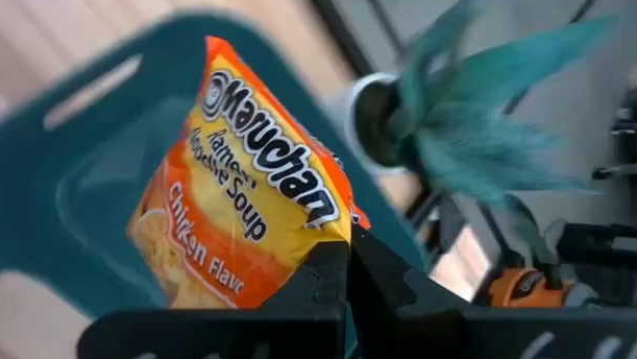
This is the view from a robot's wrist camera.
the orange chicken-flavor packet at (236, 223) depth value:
11cm
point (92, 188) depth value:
25cm
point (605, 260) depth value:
230cm
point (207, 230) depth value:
11cm
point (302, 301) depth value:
6cm
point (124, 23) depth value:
27cm
